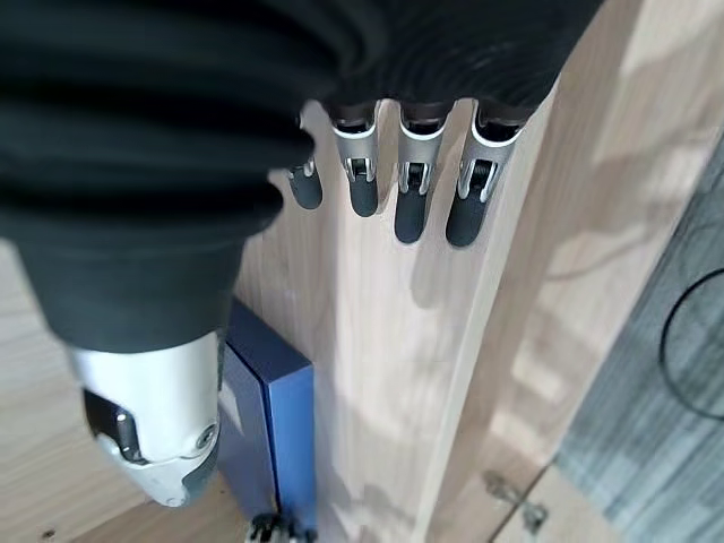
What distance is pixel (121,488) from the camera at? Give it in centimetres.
approx. 50.5 centimetres
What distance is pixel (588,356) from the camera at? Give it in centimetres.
approx. 51.3 centimetres
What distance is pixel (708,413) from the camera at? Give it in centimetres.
approx. 47.0 centimetres
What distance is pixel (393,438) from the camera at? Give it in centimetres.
approx. 25.6 centimetres
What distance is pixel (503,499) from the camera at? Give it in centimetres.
approx. 56.2 centimetres
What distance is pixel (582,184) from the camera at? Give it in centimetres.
approx. 45.9 centimetres
